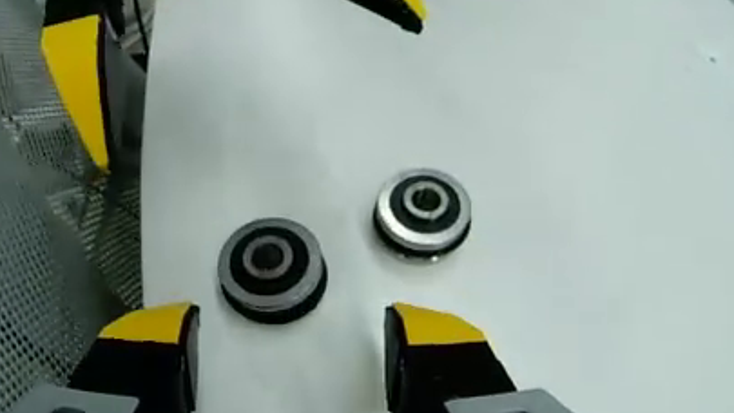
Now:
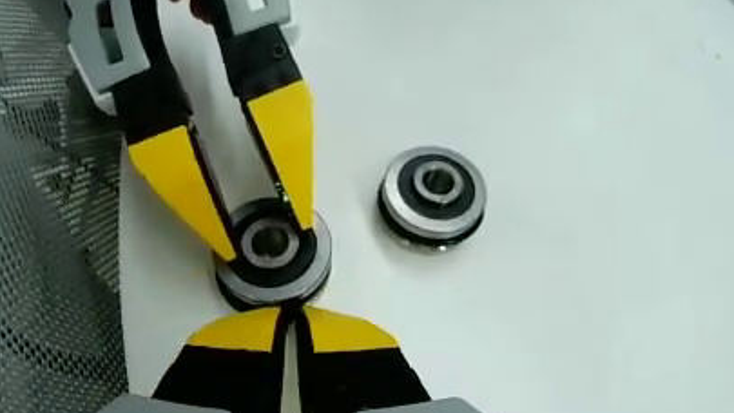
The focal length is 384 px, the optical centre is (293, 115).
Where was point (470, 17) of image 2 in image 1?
[461, 38]
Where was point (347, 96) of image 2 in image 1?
[343, 121]
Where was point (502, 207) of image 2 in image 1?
[489, 218]
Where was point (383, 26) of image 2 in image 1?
[378, 51]
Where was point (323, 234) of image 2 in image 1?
[315, 249]
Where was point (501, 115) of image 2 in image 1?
[489, 132]
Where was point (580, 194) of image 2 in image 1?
[567, 204]
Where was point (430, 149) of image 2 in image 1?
[419, 171]
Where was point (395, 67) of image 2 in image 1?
[389, 91]
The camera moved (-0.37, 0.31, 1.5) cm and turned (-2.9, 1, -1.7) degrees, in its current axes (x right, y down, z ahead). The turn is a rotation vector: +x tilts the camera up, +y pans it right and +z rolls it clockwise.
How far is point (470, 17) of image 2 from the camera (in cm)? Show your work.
Match in image 1: (461, 38)
Lens distortion: too large to triangulate
Depth by eye ~ 25.1 cm
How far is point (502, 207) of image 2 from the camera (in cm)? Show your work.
Match in image 1: (489, 218)
Lens distortion: too large to triangulate
Depth by eye ~ 14.5 cm
